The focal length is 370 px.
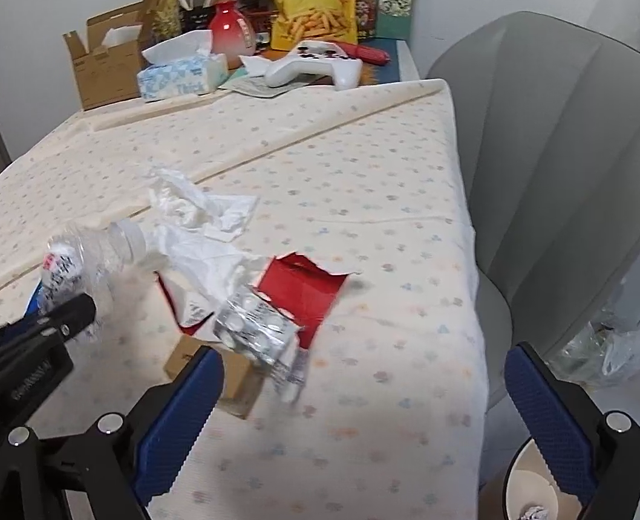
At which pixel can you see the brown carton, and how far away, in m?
(235, 380), 0.184 m

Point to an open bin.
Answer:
(529, 510)

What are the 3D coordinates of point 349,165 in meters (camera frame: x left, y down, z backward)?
(-0.029, -0.097, -0.374)

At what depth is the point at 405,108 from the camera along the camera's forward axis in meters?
0.475

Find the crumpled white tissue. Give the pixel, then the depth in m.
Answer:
(193, 204), 0.301 m

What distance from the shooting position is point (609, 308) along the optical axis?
896mm

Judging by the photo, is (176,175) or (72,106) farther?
(72,106)

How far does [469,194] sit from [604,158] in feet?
0.934

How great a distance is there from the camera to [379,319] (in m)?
0.242

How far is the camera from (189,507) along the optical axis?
0.161 meters

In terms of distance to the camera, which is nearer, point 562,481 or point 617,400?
point 562,481

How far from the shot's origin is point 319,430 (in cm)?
19.2

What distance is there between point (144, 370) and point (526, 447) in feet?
1.674

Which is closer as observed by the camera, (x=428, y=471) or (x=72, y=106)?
(x=428, y=471)

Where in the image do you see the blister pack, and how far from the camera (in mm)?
(257, 328), 209 mm

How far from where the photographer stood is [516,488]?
1.838 feet

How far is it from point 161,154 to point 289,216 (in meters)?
0.209

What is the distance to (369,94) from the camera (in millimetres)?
445

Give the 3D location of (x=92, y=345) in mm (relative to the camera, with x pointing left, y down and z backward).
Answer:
(171, 65, -235)

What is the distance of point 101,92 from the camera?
0.580m

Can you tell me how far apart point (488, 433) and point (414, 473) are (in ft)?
2.743
